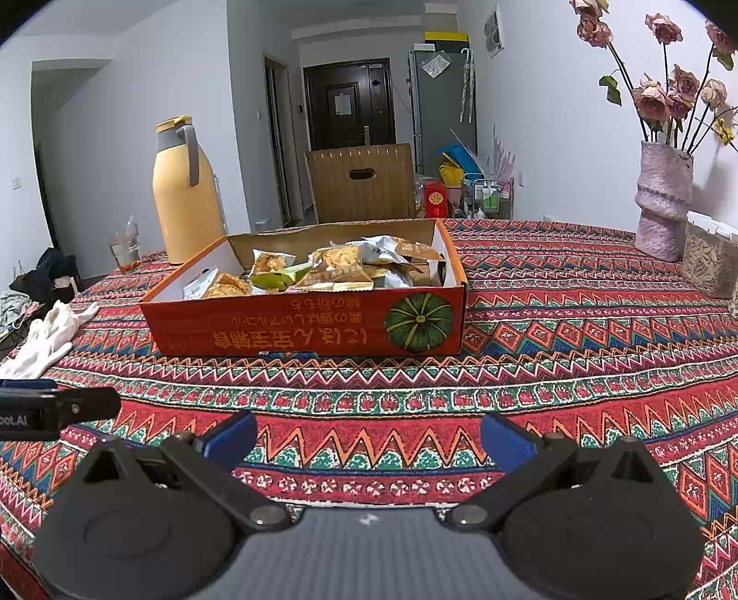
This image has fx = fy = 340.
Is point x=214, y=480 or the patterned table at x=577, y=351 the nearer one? Point x=214, y=480
